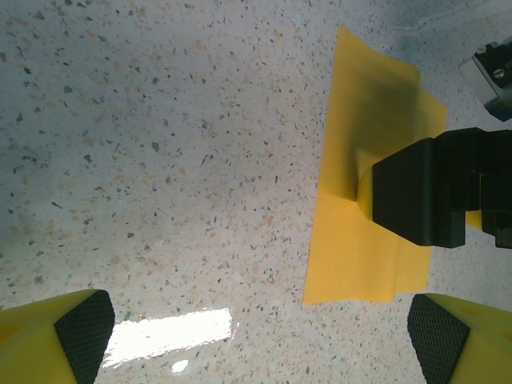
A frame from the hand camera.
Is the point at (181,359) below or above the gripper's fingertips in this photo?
below

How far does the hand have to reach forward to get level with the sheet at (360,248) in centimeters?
12.8 cm

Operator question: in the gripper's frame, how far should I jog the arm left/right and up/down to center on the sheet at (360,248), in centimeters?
right by 7.7 cm, down by 7.5 cm

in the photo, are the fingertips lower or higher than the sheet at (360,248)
lower

